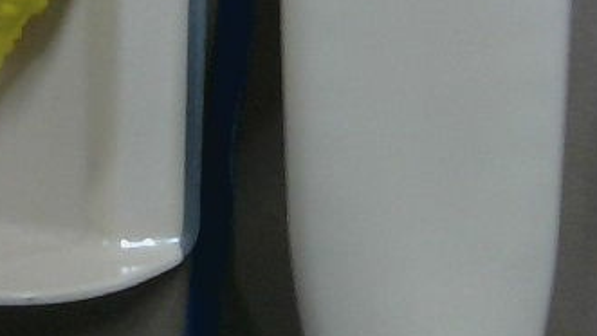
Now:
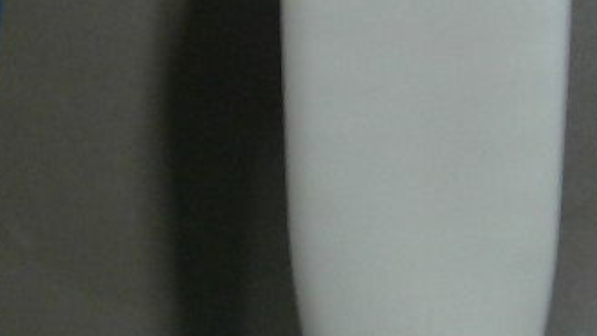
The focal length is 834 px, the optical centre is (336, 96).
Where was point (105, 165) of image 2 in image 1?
hidden
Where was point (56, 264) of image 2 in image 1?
hidden
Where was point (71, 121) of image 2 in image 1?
hidden
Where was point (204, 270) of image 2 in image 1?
hidden
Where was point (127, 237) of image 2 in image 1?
hidden
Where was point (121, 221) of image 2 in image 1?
hidden
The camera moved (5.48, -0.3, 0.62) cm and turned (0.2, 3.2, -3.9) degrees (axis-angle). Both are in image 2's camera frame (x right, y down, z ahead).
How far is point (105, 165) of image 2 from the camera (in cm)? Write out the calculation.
Match in image 1: hidden, so can't triangulate
Depth by eye: about 21.8 cm
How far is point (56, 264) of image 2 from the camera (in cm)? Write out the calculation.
Match in image 1: hidden, so can't triangulate
Depth by eye: about 22.0 cm
